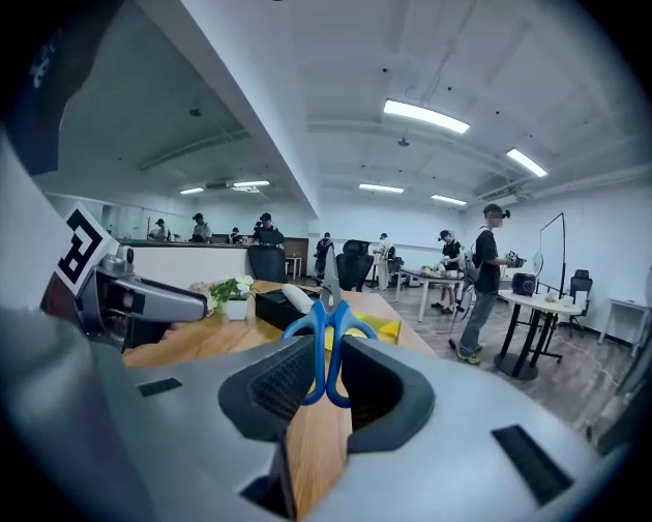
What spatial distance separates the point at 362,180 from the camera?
14.737 feet

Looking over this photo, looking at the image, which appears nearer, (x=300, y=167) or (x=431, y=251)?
(x=300, y=167)

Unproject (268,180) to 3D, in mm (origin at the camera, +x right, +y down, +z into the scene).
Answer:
(-1647, -2291, 4047)

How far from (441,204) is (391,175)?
224.6 centimetres

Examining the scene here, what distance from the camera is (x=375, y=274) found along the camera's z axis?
500.0cm

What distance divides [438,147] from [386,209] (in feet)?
8.61

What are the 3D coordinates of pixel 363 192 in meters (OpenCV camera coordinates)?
(1.269, -2.326, 4.941)

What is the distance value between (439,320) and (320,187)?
4.88 metres

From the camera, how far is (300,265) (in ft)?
16.96

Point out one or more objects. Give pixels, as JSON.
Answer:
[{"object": "scissors", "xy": [329, 337]}]

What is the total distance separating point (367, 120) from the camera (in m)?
2.26

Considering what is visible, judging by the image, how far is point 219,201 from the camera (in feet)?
15.87

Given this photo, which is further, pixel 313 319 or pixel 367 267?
pixel 367 267

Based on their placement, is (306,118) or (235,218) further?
(235,218)

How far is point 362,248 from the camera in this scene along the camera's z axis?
159.8 cm

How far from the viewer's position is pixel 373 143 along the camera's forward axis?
2884mm

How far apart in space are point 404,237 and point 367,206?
1.59 meters

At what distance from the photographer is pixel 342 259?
1573 mm
